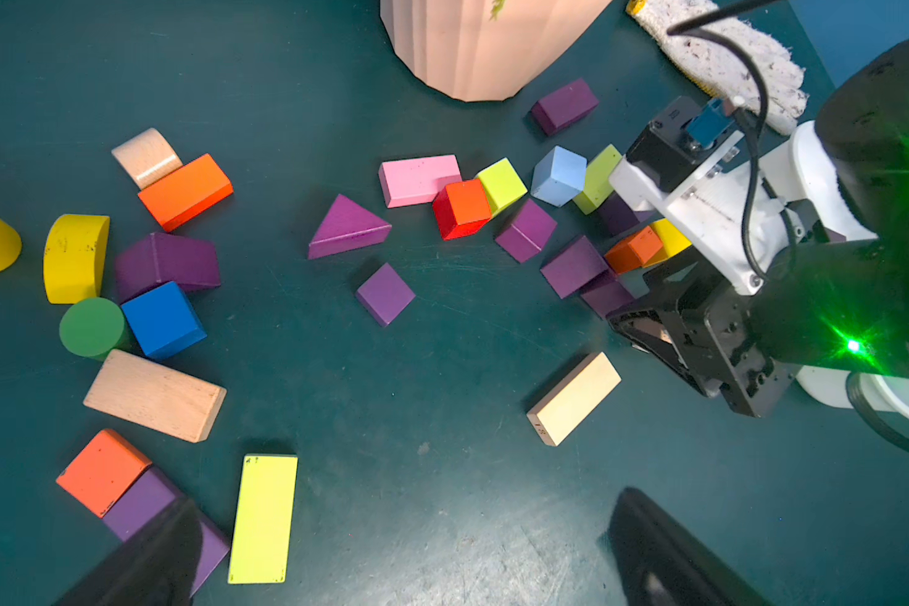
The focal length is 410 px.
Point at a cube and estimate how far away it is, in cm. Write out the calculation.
Pixel: (386, 294)
Endpoints: (369, 277), (401, 312)
Apparent size = √((401 - 369)² + (312 - 277)²) = 47 px
Physical size ≈ 3.0 cm
Depth = focal length × physical size / apparent size = 410 × 3.0 / 47 = 26.2 cm
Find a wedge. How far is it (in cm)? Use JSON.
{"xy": [348, 226], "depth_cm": 26.9}
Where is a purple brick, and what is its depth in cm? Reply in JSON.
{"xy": [145, 500], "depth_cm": 21.7}
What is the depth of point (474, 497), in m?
0.274
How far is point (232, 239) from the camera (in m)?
0.276
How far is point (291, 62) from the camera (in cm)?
32.0
